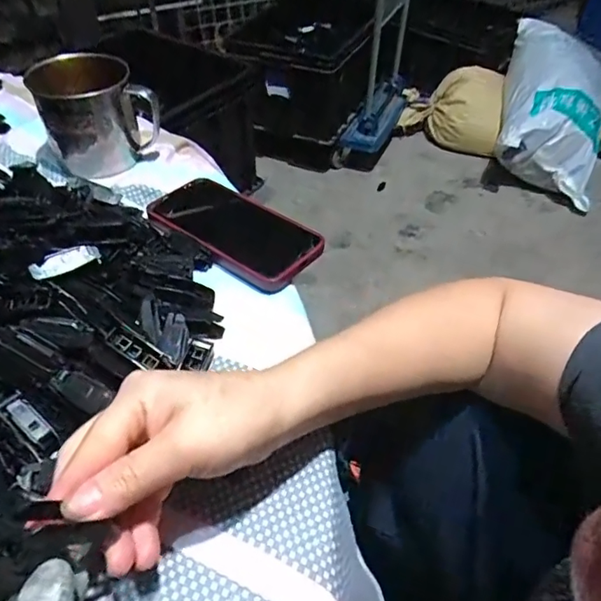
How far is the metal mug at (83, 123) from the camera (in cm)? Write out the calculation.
Edges: (69, 53), (122, 172)
True span: about 13.2 cm
Span in the image = sqrt((122 - 69)^2 + (172 - 53)^2) = 130 px
Focal length: about 500 px
Distance from the camera = focal length * true span / span in the image = 500 * 13.2 / 130 = 50.8 cm
